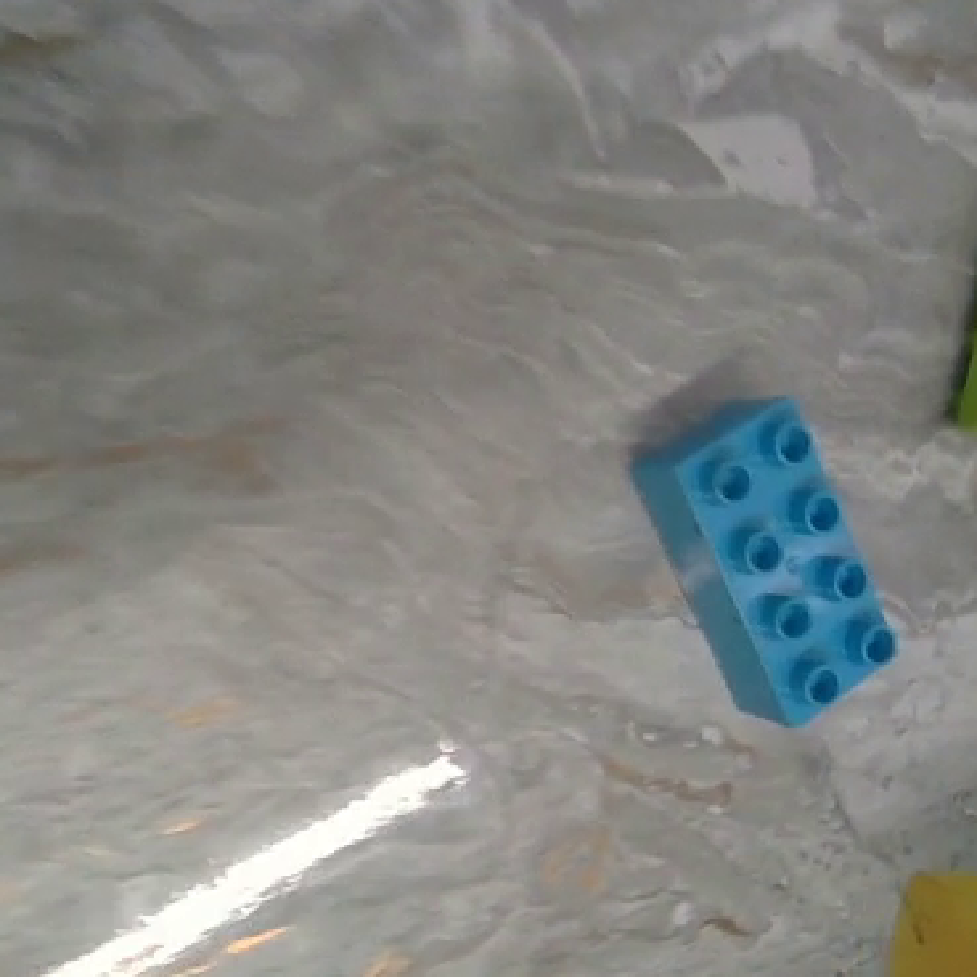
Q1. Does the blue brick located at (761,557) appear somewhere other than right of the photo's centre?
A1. no

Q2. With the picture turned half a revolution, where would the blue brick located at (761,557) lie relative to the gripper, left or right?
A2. left

